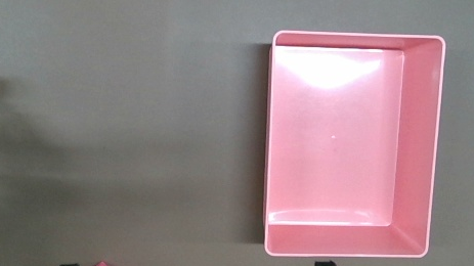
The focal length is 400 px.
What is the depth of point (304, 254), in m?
0.578
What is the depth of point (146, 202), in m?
0.663
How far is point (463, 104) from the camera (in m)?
0.654
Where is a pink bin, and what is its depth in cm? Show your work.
Location: (355, 97)
Endpoints: (349, 255), (358, 34)
Span in pixels = sqrt((358 - 349)**2 + (255 - 34)**2) = 221 px
Actual span ~ 32.6 cm
Distance = focal length * actual span / span in pixels = 400 * 32.6 / 221 = 59.0 cm
